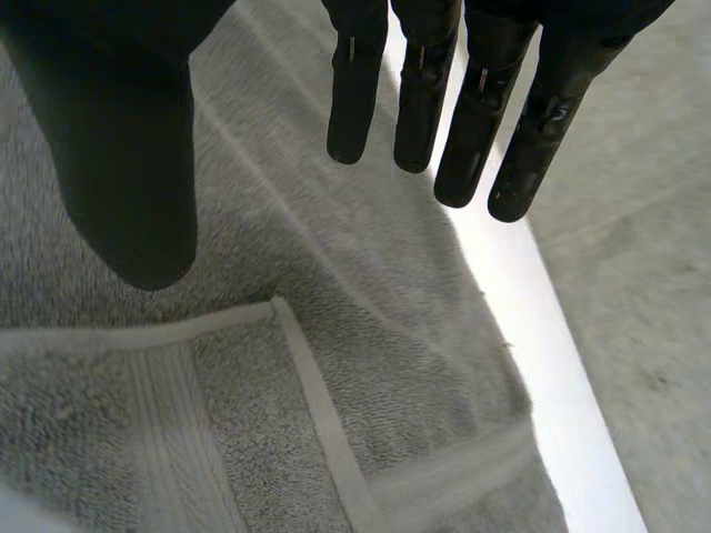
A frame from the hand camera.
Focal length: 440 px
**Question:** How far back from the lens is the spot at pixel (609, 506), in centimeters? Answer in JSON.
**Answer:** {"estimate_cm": 47.8}

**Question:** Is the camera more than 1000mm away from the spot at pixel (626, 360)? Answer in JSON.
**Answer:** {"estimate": false}

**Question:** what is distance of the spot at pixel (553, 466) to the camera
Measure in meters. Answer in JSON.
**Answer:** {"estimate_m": 0.454}

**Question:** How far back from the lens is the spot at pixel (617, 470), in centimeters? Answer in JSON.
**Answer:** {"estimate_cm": 51.6}

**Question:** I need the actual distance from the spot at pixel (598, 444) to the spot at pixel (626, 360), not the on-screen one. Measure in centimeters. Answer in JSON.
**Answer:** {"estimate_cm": 11.0}

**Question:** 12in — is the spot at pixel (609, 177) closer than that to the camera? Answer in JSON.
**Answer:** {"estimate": false}

